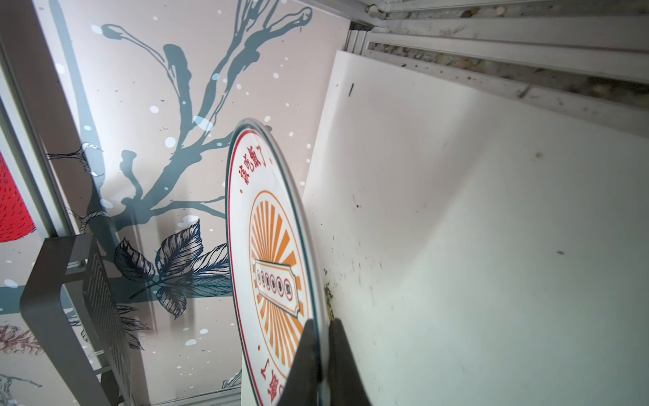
1. The spot at pixel 482,174 from the spot at pixel 360,106, distance (m)?
0.174 m
2. What distance is the spot at pixel 289,112 from the camera at (m)?
0.406 m
3. Is the spot at pixel 360,106 nearer than 0.1 m to the camera or not? (yes/no)
No
4. Which is nearest the camera out of the spot at pixel 565,265 and the spot at pixel 158,362?
The spot at pixel 565,265
